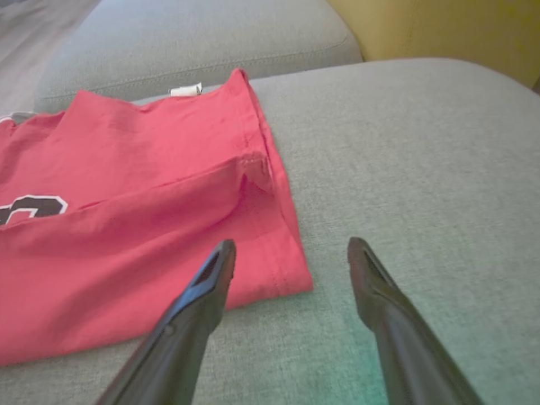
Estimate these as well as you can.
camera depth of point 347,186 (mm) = 179
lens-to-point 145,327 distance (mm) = 125
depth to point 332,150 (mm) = 205
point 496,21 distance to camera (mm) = 376
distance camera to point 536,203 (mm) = 159
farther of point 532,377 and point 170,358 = point 532,377
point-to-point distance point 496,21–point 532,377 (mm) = 478
